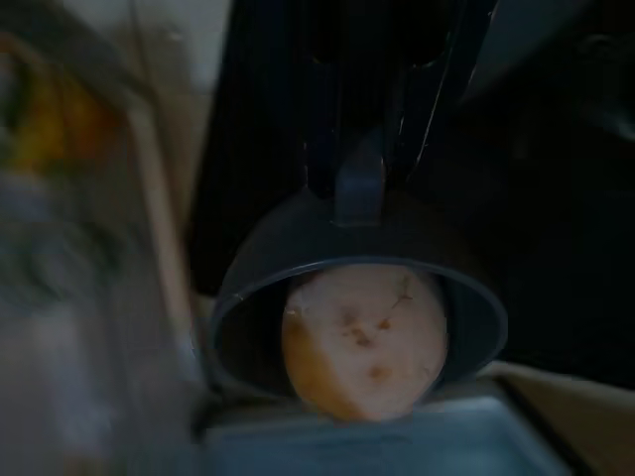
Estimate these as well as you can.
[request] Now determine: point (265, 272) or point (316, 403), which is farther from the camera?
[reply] point (316, 403)
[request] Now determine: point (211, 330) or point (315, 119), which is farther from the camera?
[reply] point (211, 330)
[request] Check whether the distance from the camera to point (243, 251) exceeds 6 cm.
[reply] yes
